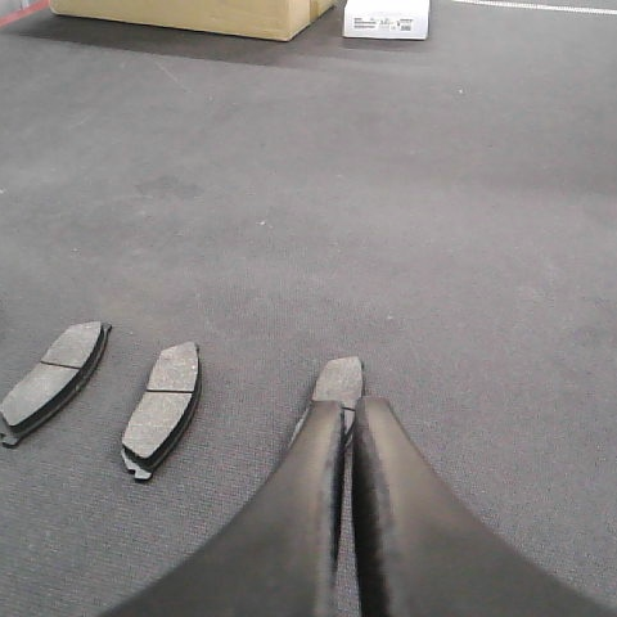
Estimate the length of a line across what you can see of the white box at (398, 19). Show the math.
Real size ≈ 13.7 cm
Opposite edges: (345, 19), (428, 19)
Apparent size = 428 − 345 = 83 px
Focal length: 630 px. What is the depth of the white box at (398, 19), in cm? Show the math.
Distance = focal length × real size / apparent size = 630 × 13.7 / 83 = 104.0 cm
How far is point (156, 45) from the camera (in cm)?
102.3
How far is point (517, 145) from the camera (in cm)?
75.8
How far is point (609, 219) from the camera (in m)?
0.628
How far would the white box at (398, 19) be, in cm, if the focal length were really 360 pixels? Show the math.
Distance = focal length × real size / apparent size = 360 × 13.7 / 83 = 59.4 cm
